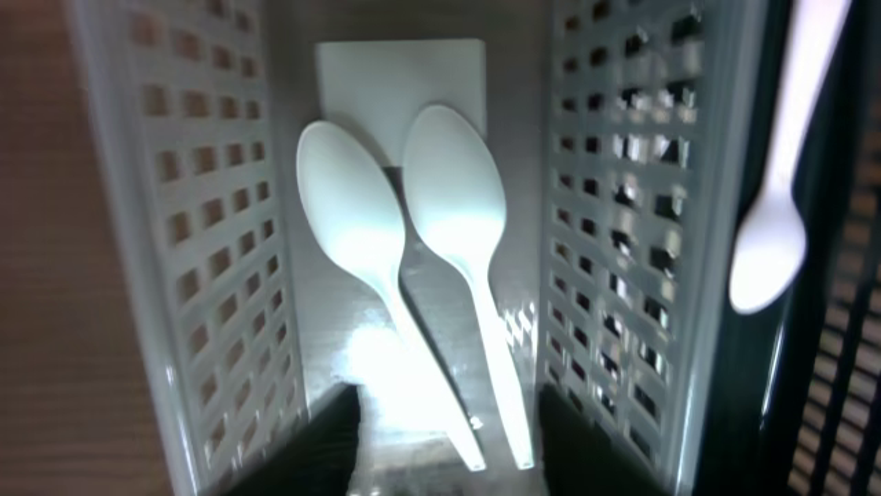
Figure out the distance from the fingertips to the white plastic spoon at pixel (772, 243). Answer in cm.
17.9 cm.
